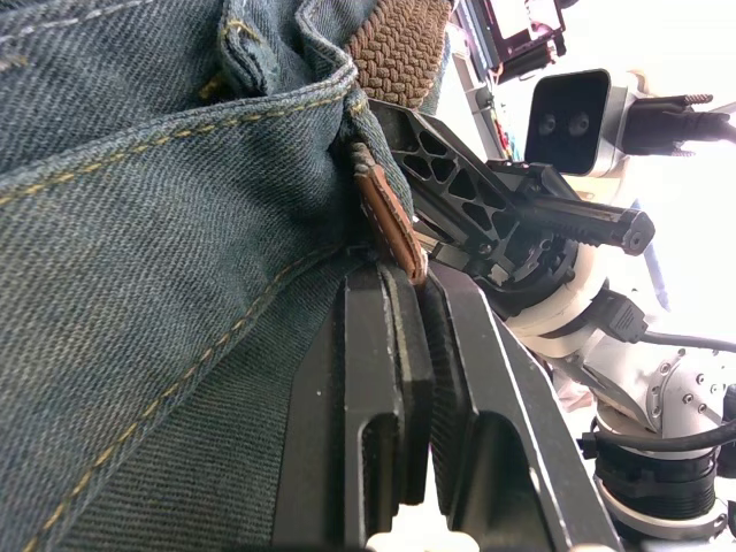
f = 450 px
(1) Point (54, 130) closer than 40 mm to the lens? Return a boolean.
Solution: False
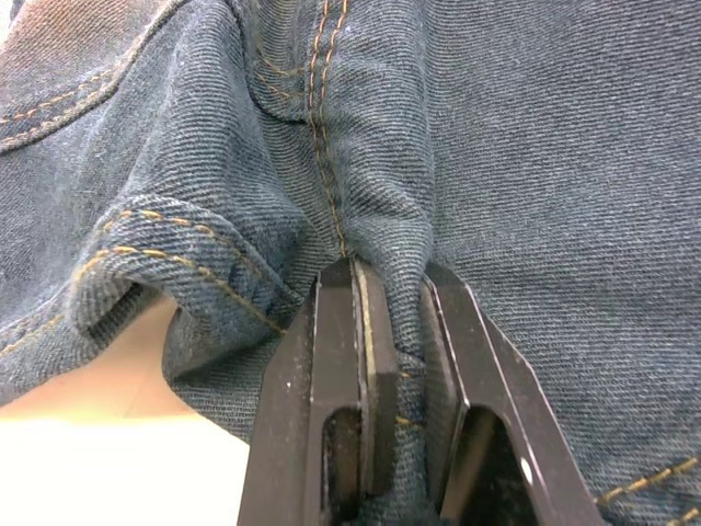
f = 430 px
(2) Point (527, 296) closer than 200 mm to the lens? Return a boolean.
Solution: True
